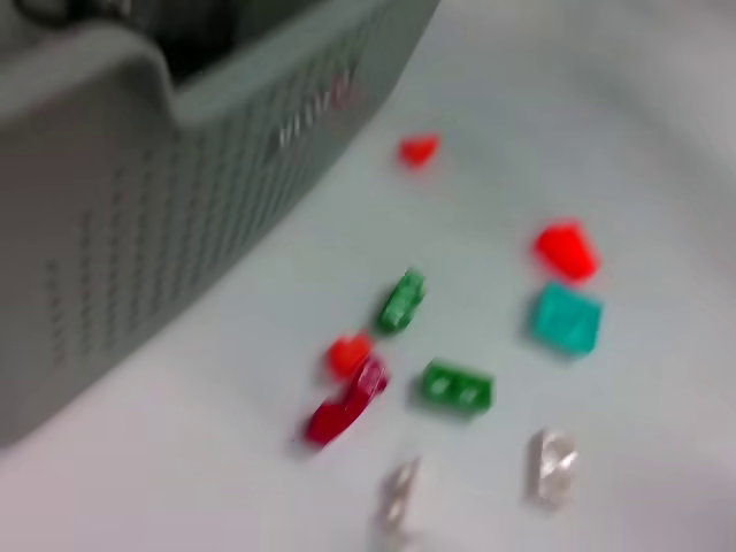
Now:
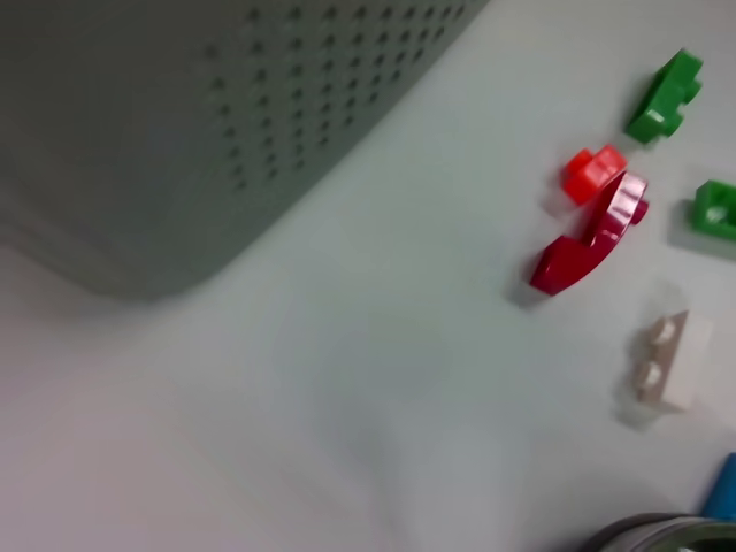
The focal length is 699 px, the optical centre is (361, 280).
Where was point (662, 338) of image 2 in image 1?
[402, 481]
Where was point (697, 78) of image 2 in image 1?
[422, 288]
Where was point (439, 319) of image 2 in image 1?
[228, 472]
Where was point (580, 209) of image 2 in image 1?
[344, 380]
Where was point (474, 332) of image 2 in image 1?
[257, 483]
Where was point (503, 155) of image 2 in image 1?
[283, 339]
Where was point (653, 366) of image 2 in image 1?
[396, 503]
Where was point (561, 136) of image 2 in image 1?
[327, 325]
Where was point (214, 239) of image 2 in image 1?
[33, 404]
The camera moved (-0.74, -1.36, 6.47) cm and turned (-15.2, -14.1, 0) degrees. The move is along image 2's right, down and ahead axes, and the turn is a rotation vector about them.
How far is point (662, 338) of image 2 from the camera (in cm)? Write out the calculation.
Match in image 1: (402, 481)
Lens distortion: small
Corrected for the turn = (402, 481) rotated by (15.2, 14.1, 0) degrees = (576, 294)
Parallax in x = 576 - 662 = -86 px
Pixels from centre = 576 - 361 = 215 px
Depth = (focal length * move right - pixels from centre * move ahead) / parallax = (699 * (-0.74) - 215 * 6.47) / (-86) = (-517.26 - 1391.05) / (-86) = -1908.31 / (-86) = 22.2 cm
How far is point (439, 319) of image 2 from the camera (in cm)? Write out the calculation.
Match in image 1: (228, 472)
Lens distortion: small
Corrected for the turn = (228, 472) rotated by (15.2, 14.1, 0) degrees = (404, 280)
Parallax in y = 280 - 319 = -39 px
Pixels from centre = 280 - 280 = 0 px
Depth = (focal length * move down - pixels from centre * move ahead) / parallax = (699 * (-1.36) - 0 * 6.47) / (-39) = (-950.64 - 0) / (-39) = -950.64 / (-39) = 24.4 cm
